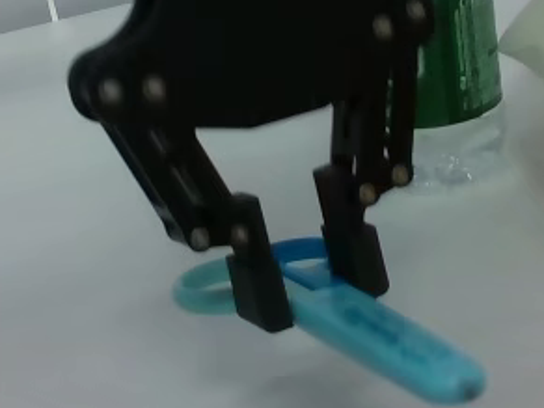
the surface at column 472, row 228 minus the surface at column 166, row 151 depth: 0.169 metres.
sensor-to-surface at column 321, row 66 distance: 0.259 metres.
the surface at column 166, row 151 to the surface at column 321, row 66 dist: 0.041 metres.
distance camera to the surface at column 395, row 23: 0.264 metres.
the surface at column 123, row 73 depth: 0.244 metres.
